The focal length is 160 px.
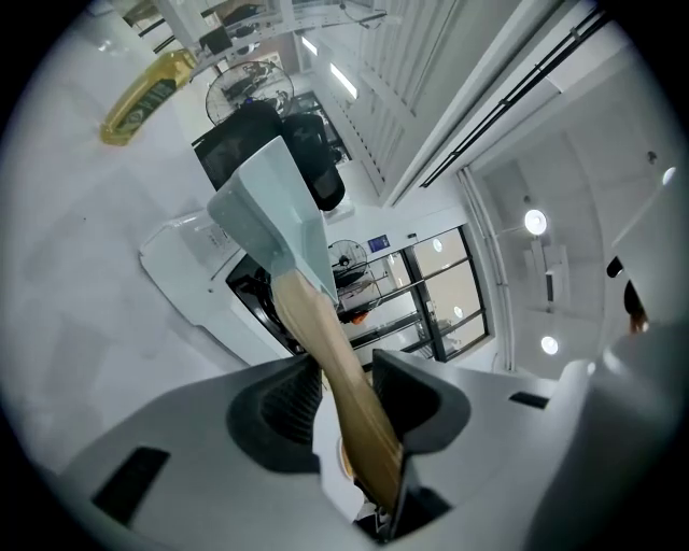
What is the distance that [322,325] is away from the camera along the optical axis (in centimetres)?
9.2

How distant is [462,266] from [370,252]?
276.0cm

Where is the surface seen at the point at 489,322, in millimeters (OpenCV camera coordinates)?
(4368, 1422, 3924)

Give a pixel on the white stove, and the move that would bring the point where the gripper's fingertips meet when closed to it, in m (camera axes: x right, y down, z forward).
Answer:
[193,282], offset (-0.181, -0.046, 0.036)

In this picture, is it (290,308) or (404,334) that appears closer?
(290,308)

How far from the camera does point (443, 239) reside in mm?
3912

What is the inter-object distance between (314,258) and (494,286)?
17.963ft

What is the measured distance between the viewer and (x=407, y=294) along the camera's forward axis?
3.93 metres

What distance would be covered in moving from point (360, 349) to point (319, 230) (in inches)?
163.50

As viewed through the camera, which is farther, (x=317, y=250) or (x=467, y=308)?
(x=467, y=308)

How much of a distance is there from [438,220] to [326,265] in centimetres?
438.8

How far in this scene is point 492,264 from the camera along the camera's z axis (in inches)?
138.64

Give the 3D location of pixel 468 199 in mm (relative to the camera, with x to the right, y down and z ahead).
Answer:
(3170, -1967, 3394)

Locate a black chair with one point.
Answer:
(241, 144)

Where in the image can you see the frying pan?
[269, 214]

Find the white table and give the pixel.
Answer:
(64, 269)

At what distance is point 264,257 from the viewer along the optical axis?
0.12 metres

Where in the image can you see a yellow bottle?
[145,94]

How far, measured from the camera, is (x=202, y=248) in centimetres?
15.3

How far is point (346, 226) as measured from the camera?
3468 mm

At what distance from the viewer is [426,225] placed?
3.63 metres

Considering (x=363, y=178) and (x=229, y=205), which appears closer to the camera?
(x=229, y=205)
